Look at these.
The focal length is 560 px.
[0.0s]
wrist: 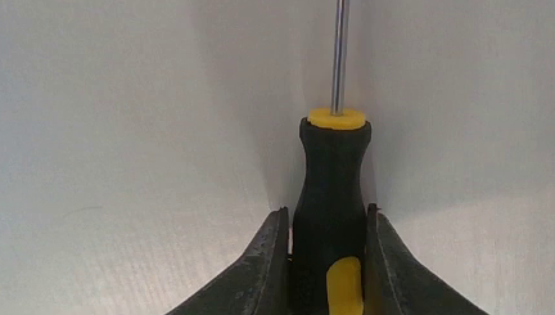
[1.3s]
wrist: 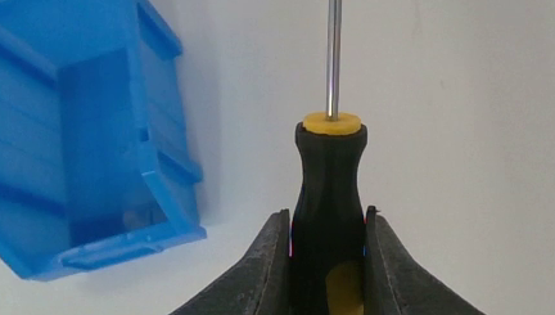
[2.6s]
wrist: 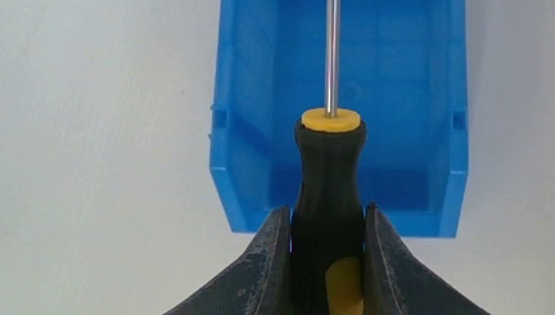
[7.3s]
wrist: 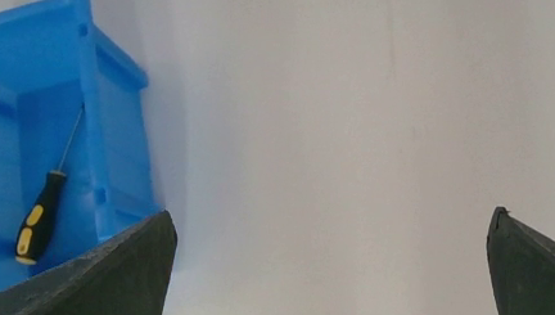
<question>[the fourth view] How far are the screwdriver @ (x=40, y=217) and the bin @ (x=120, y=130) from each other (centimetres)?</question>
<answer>That's roughly 11.4 centimetres.</answer>
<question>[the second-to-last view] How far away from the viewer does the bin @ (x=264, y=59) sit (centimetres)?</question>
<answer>About 42.2 centimetres from the camera.</answer>
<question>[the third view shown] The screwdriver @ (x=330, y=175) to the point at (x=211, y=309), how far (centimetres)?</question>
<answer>They're about 5.2 centimetres apart.</answer>
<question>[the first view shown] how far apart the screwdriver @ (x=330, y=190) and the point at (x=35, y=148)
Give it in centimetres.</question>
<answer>That's roughly 8.4 centimetres.</answer>
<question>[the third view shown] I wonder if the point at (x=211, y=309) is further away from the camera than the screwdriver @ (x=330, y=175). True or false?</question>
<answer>False</answer>
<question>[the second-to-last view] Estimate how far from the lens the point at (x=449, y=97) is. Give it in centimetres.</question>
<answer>The point at (x=449, y=97) sits about 31.9 centimetres away.</answer>
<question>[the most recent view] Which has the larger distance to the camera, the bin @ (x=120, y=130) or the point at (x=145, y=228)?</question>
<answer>The bin @ (x=120, y=130), I'd say.</answer>
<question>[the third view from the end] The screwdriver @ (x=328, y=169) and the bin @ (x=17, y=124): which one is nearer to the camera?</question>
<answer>That's the screwdriver.</answer>
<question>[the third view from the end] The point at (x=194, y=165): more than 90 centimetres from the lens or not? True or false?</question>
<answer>False</answer>
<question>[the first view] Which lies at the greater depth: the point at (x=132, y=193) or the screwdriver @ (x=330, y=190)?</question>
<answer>Looks like the point at (x=132, y=193).</answer>
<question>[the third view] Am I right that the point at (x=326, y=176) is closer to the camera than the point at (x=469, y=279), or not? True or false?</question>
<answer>True</answer>
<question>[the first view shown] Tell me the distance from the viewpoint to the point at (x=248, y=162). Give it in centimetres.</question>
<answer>It's roughly 15.1 centimetres from the lens.</answer>
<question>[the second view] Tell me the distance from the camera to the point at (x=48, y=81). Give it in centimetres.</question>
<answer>57.9 centimetres from the camera.</answer>
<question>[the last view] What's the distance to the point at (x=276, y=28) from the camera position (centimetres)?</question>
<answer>Approximately 53.8 centimetres.</answer>
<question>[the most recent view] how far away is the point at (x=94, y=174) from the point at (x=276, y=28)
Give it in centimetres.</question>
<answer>22.6 centimetres or so.</answer>
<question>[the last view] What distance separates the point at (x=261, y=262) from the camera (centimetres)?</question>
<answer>Roughly 48.5 centimetres.</answer>
